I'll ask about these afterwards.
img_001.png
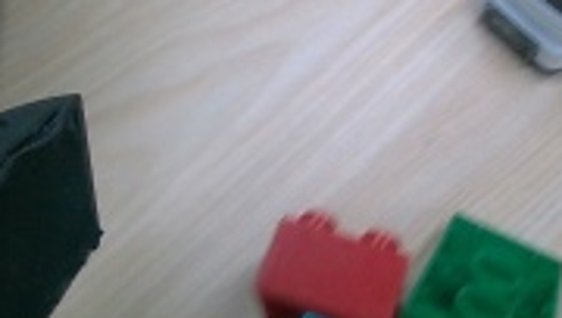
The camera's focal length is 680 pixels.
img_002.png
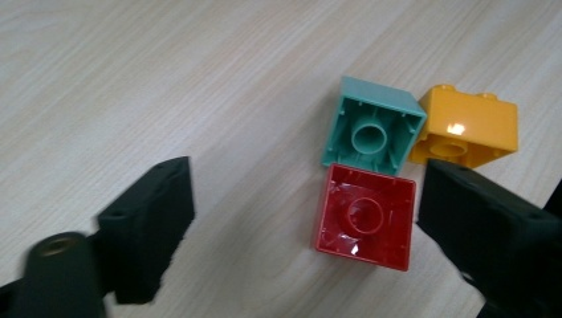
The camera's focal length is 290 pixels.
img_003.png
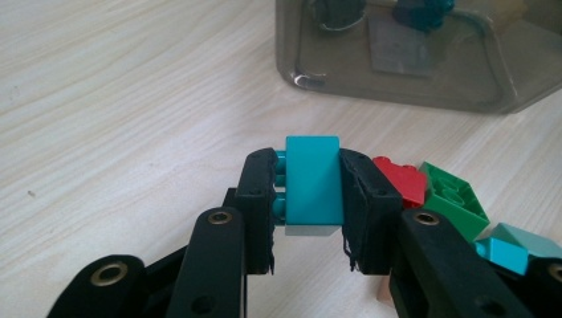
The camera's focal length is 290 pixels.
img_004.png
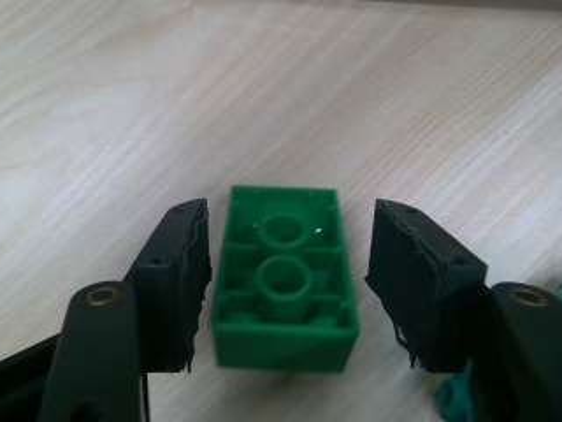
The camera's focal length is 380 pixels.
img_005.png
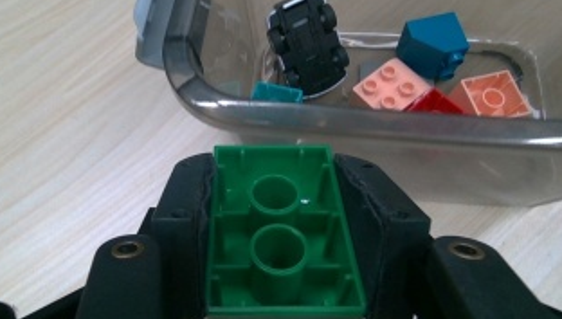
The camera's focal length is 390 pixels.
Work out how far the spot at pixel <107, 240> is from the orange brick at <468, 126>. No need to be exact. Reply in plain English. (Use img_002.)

The distance is about 0.11 m.

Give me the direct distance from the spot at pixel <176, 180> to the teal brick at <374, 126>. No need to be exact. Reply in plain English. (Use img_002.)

Straight line: 0.08 m.

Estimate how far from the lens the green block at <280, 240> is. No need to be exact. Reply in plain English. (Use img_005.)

Around 0.09 m.

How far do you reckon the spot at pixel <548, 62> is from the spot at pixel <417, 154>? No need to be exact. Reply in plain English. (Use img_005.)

Roughly 0.19 m in a straight line.

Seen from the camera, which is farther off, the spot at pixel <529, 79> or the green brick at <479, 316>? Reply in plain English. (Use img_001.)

The spot at pixel <529, 79>.

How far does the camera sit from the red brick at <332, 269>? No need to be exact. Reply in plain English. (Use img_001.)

About 0.16 m.

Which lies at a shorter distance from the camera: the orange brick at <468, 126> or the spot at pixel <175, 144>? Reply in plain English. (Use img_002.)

The orange brick at <468, 126> is nearer.

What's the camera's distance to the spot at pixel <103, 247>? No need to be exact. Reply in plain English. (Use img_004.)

Approximately 0.12 m.

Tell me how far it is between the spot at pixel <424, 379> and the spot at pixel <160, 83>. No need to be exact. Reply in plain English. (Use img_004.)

Best guess: 0.12 m.

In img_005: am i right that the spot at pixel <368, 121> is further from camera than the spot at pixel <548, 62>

No

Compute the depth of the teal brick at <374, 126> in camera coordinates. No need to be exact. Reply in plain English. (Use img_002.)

The depth is 0.12 m.

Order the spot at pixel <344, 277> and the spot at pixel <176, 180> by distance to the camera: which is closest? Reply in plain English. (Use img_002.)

The spot at pixel <176, 180>, by the look of it.

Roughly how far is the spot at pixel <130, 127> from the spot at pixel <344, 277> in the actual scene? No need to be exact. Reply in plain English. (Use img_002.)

Best guess: 0.12 m.

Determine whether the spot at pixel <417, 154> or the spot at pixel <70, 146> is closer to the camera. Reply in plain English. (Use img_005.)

Closer: the spot at pixel <417, 154>

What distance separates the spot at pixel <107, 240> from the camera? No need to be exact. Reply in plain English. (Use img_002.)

It's 0.06 m away.

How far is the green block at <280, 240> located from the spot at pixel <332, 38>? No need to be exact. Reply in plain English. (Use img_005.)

Roughly 0.20 m in a straight line.

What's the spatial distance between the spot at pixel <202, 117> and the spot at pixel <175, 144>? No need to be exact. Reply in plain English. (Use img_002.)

Close to 0.02 m.

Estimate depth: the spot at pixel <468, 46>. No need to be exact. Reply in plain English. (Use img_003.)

The depth is 0.25 m.

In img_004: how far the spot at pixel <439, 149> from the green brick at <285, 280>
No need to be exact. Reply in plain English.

Around 0.07 m, point to point.

